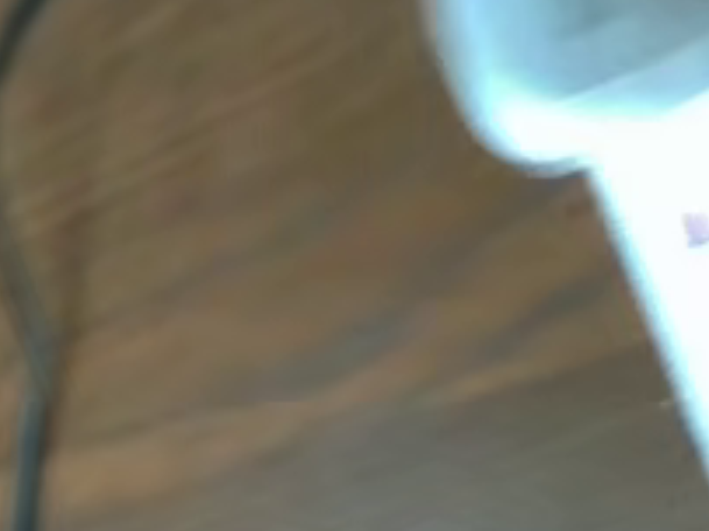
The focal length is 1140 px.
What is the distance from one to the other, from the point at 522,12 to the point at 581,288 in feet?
0.243

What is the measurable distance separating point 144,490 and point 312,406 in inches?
2.00

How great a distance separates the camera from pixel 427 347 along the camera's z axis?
27.0 cm

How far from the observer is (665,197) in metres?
0.234

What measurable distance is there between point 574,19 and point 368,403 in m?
0.105

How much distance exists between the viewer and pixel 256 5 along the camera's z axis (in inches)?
11.29

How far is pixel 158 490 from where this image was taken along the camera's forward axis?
285 millimetres

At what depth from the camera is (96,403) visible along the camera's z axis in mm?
292

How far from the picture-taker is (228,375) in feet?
0.927

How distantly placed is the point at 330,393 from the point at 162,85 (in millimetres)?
90

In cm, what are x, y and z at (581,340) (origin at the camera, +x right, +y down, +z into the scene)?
(5.0, 1.7, 26.2)

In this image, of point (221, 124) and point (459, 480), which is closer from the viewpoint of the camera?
point (459, 480)

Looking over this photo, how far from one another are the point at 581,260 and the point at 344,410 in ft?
0.213

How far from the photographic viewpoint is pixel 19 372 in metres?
0.297

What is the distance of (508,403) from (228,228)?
8.1 cm

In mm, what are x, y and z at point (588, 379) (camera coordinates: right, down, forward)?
(51, 26, 261)

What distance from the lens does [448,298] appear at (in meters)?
0.270

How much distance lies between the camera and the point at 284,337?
27.9cm

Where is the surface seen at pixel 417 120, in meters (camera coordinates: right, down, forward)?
(0.014, -0.034, 0.274)

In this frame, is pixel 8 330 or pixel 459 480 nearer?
pixel 459 480
